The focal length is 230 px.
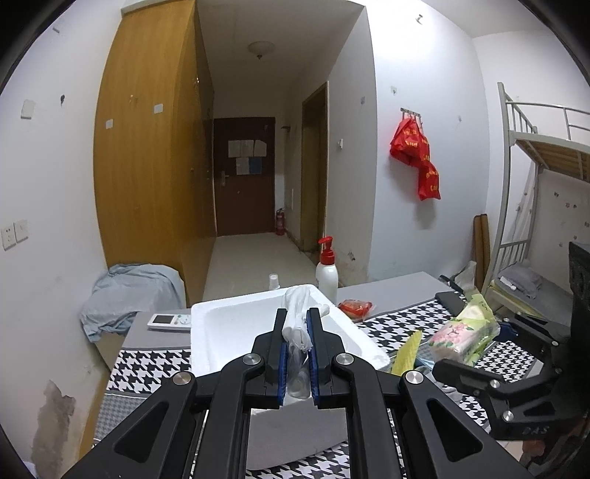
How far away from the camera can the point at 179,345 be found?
403mm

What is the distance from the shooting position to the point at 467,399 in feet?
0.816

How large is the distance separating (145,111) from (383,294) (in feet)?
5.059

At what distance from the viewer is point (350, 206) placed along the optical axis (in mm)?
1751

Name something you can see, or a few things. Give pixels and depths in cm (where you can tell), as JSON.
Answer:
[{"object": "white folded cloth", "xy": [295, 324]}, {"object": "open white foam box", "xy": [236, 332], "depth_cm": 28.9}]

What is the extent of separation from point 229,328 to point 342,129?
188.8 cm

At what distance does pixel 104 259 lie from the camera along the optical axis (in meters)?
1.136

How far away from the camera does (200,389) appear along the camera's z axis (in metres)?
0.061

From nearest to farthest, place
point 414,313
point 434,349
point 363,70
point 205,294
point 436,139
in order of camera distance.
point 434,349 → point 414,313 → point 363,70 → point 436,139 → point 205,294

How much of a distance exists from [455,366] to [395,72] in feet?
5.952

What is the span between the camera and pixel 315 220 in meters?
2.992

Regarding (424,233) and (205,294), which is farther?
(205,294)

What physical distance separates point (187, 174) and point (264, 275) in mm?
1336

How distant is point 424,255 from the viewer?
1711 mm

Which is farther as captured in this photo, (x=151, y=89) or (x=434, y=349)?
(x=151, y=89)

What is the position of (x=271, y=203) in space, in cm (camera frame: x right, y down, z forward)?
(-44.8, -92.1, 389.2)

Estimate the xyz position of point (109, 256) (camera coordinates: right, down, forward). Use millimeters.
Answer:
(-1270, -2, 1156)

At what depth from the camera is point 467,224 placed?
178.0 centimetres
